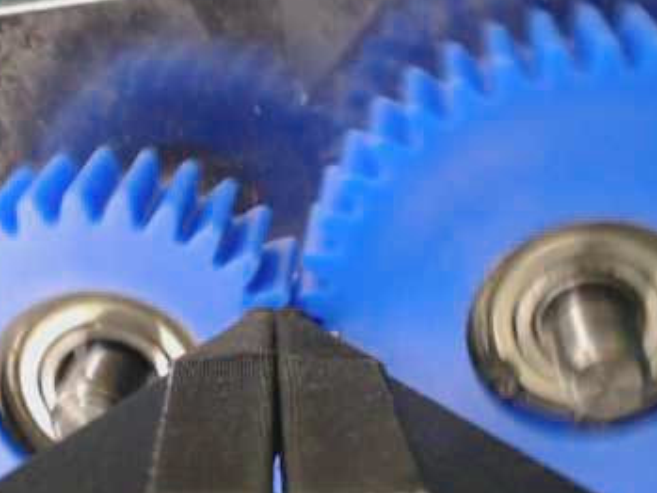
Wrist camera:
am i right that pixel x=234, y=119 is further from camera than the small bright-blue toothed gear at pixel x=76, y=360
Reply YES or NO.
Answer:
YES
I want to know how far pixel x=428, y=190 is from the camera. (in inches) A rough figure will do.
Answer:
6 in
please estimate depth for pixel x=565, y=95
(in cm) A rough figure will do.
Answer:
15 cm
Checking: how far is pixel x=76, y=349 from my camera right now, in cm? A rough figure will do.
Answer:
17 cm
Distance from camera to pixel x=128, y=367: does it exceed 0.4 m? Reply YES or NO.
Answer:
NO
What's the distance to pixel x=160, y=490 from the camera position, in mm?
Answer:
95 mm
